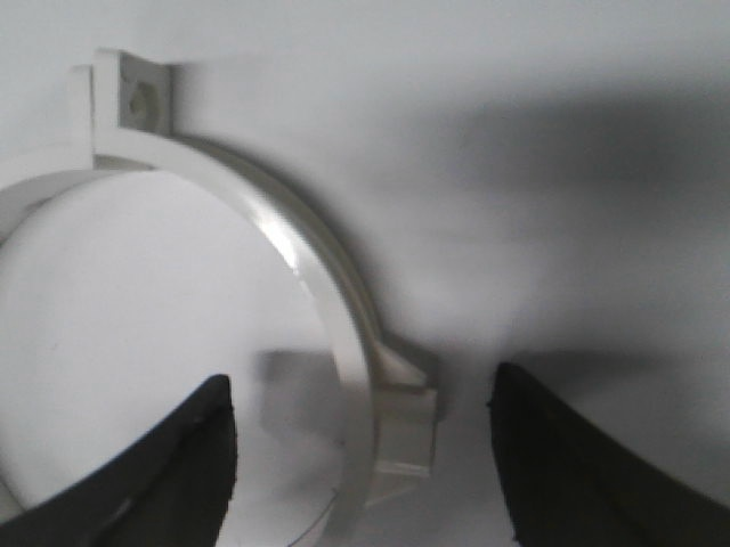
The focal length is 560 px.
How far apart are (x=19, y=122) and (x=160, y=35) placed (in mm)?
41

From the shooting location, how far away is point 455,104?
0.378 ft

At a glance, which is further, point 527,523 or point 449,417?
point 449,417

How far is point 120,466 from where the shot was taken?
0.261 ft

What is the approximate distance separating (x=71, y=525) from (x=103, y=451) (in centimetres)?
8.2

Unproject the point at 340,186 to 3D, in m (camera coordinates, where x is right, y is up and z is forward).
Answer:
(-0.004, 0.016, 0.121)

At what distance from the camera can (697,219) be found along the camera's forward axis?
11.0 cm

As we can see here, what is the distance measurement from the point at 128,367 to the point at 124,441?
0.019 m

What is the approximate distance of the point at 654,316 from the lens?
114 millimetres

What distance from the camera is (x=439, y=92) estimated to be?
0.379 feet

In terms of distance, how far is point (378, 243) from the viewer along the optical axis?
12.2cm

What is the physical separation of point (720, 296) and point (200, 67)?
117 millimetres

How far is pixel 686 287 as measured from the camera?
0.369ft

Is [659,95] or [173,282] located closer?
[659,95]

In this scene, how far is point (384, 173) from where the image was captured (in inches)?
4.70

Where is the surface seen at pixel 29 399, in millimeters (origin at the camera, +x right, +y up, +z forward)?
(-82, -34, 140)

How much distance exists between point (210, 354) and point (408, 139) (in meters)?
0.067

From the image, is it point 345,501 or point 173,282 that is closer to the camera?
point 345,501

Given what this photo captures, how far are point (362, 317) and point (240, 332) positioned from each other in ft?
0.109

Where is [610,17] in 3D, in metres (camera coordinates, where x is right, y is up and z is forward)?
(0.048, 0.047, 0.109)

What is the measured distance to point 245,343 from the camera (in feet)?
0.426
